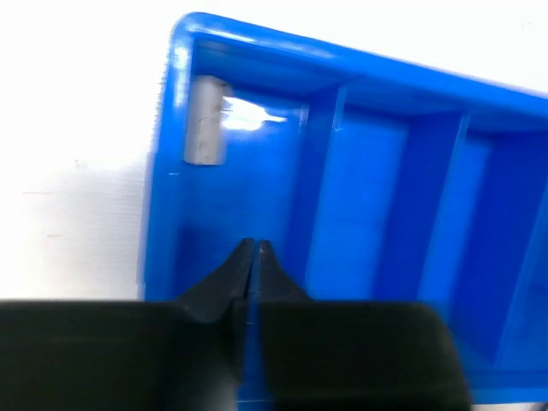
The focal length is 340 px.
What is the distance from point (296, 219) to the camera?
0.24 metres

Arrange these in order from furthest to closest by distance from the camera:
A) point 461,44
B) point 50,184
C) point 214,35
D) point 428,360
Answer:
point 461,44
point 50,184
point 214,35
point 428,360

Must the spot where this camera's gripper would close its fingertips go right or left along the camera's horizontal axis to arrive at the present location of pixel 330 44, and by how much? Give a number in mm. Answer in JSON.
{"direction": "right", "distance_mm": 35}

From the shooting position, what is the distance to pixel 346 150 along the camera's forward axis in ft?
0.83

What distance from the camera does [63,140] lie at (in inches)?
8.44

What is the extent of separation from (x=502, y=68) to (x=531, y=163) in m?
0.09

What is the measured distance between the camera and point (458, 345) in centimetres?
27.9

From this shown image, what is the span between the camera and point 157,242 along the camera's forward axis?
16.0 cm

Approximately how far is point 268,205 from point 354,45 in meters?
0.13

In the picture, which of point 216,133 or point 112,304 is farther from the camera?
point 216,133

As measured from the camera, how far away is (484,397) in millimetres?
224

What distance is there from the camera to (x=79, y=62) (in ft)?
0.68

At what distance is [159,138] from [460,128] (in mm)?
179

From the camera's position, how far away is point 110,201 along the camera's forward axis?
0.23 metres

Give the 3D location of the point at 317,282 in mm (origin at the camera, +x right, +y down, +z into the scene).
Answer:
(40, 60, 270)

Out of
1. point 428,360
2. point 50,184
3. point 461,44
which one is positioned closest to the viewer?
point 428,360

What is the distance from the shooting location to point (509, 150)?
10.34 inches

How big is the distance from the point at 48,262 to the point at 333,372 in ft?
0.83

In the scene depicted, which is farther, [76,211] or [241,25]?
[76,211]

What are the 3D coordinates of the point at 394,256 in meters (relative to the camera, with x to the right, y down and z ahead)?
(0.098, 0.037, 0.258)

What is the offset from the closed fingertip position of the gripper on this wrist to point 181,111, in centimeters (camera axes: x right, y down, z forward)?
(-3.3, -6.0, 0.0)

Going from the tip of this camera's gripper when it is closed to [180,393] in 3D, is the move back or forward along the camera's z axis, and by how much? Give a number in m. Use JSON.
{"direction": "back", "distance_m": 0.104}

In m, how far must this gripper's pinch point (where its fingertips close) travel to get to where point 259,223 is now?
0.10

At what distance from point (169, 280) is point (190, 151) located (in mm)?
90

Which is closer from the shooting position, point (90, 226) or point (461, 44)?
point (90, 226)

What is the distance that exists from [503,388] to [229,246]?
21.4cm

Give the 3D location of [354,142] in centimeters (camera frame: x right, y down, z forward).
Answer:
(6.5, -5.0, 25.2)
